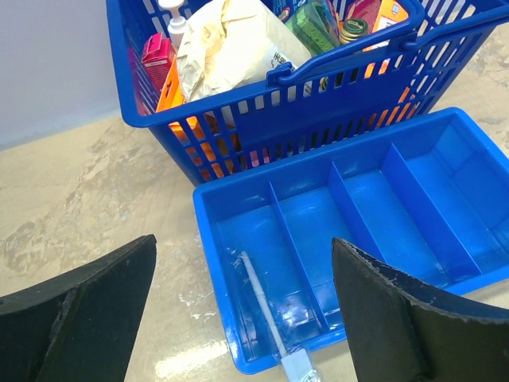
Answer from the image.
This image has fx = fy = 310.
Query: how far is the blue divided bin seen at (414, 190) off the gripper centerline, left or right in mm? Number only. Use signs: + is left.
Result: -197
Query: How much further along its pointing direction must the tool tip go to reach the level of the blue divided bin seen at (414, 190) in mm? Number only.
Result: 170
